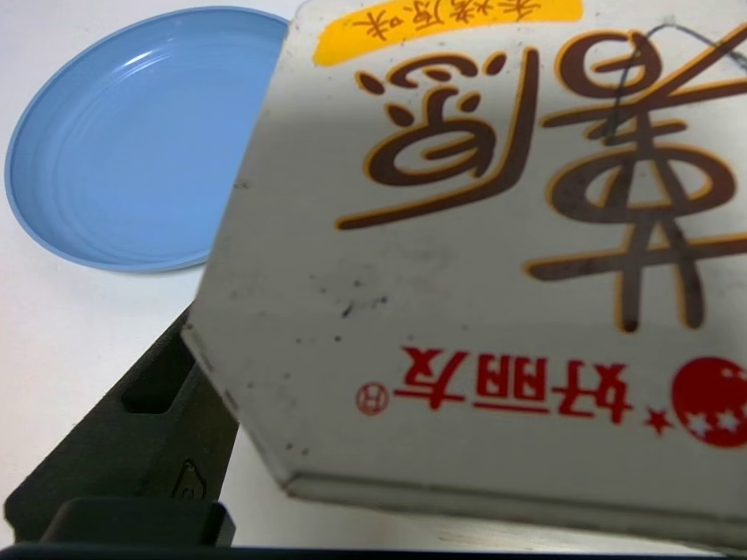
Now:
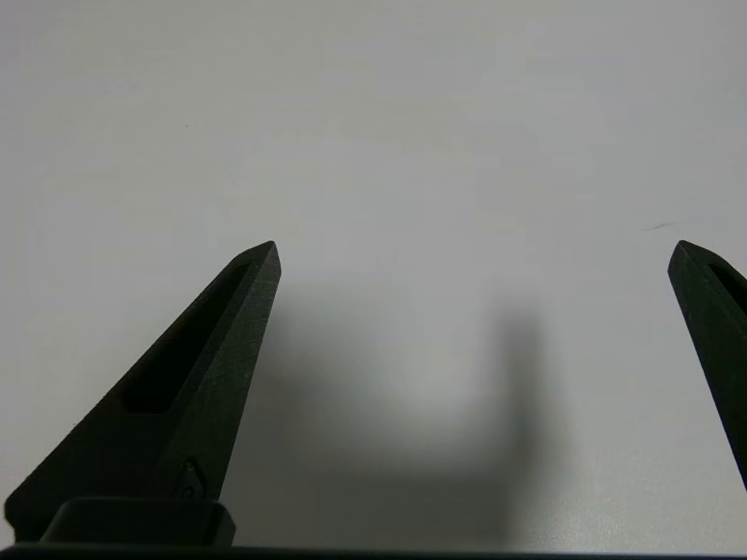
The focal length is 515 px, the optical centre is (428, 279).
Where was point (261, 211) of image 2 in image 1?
out of view
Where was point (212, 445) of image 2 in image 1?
on the gripper
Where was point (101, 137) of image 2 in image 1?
out of view
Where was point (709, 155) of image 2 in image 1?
out of view
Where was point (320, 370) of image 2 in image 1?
out of view
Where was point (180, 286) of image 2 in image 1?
out of view
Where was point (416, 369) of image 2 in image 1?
out of view
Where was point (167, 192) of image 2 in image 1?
out of view
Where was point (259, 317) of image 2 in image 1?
on the gripper
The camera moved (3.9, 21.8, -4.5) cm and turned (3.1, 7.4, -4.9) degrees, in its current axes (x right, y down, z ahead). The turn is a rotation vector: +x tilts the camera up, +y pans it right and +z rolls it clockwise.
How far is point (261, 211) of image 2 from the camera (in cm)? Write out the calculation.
Match in image 1: out of view, so can't triangulate
Estimated depth ≈ 22.1 cm
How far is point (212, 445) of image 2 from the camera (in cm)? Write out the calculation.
Match in image 1: it moves with the camera, so can't triangulate
Estimated depth ≈ 8.1 cm
